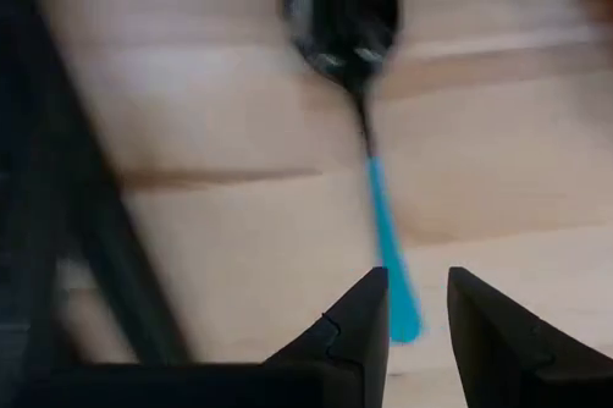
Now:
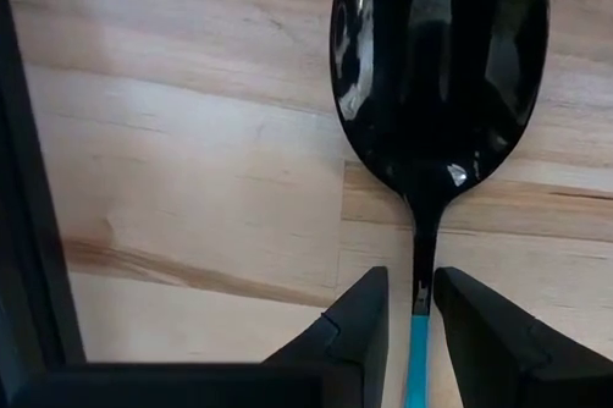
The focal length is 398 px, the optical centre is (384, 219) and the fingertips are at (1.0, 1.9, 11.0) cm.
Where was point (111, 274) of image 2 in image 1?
[159, 192]
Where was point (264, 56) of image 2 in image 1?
[224, 8]
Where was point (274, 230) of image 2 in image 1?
[265, 130]
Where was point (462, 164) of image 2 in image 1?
[371, 49]
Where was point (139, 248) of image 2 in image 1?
[179, 167]
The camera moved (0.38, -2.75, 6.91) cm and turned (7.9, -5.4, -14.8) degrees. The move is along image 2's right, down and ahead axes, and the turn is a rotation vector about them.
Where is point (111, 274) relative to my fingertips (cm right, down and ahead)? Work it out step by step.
In image 1: (159, 192)
Lens distortion: small
Corrected for the turn = (159, 192) rotated by (-7.9, 5.4, 14.8) degrees = (214, 197)
Disparity in x = 214 - 111 = 103 px
Pixels from centre = 214 - 384 = -170 px
Depth = (focal length * move right - pixels from centre * move ahead) / disparity = (398 * 0.38 - (-170) * 6.91) / 103 = (151.24 - (-1174.7)) / 103 = 1325.94 / 103 = 12.9 cm
Right of the camera = (x - centre x) * depth / focal length = (111 - 384) * 12.9 / 398 = -8.8 cm
Down from the camera = (y - centre y) * depth / focal length = (274 - 219) * 12.9 / 398 = 1.8 cm
Offset = (right, down, depth) - fingertips = (-8.8, 1.8, 12.9) - (1.0, 1.9, 11.0) = (-9.8, -0.1, 1.9) cm
Would the fingertips close on that exact spot? no
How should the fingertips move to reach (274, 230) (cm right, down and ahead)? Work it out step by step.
In image 1: (265, 130)
Lens distortion: small
Corrected for the turn = (265, 130) rotated by (-7.9, 5.4, 14.8) degrees = (325, 166)
Disparity in y = 166 - 230 = -64 px
Pixels from centre = 166 - 219 = -53 px
Depth = (focal length * move down - pixels from centre * move ahead) / disparity = (398 * (-2.75) - (-53) * 6.91) / (-64) = (-1094.5 - (-366.23)) / (-64) = -728.27 / (-64) = 11.4 cm
Right of the camera = (x - centre x) * depth / focal length = (274 - 384) * 11.4 / 398 = -3.2 cm
Down from the camera = (y - centre y) * depth / focal length = (230 - 219) * 11.4 / 398 = 0.3 cm
Offset = (right, down, depth) - fingertips = (-3.2, 0.3, 11.4) - (1.0, 1.9, 11.0) = (-4.2, -1.6, 0.4) cm
Would the fingertips close on that exact spot? maybe
